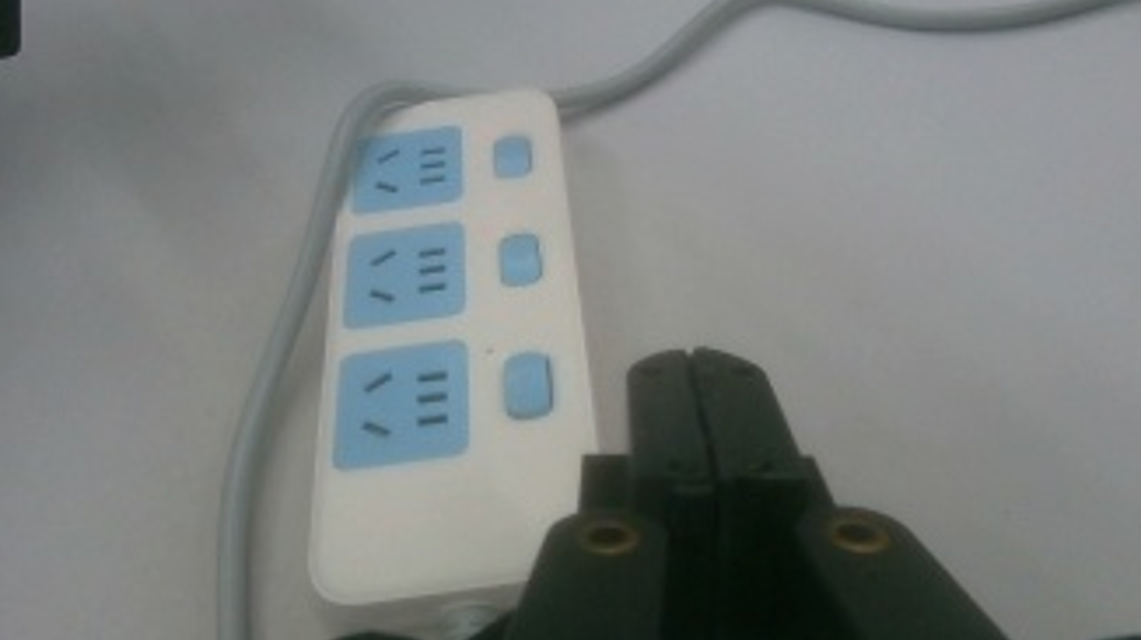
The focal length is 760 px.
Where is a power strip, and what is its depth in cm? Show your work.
Position in the image: (456, 403)
Opposite edges: (328, 354), (586, 375)
Apparent span = sqrt((586 - 328)^2 + (375 - 354)^2) = 259 px
True span: about 7.0 cm
Distance from the camera = focal length * true span / apparent span = 760 * 7.0 / 259 = 20.5 cm
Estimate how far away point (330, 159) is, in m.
0.237
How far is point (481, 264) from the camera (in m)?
0.218
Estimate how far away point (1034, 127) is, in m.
0.274
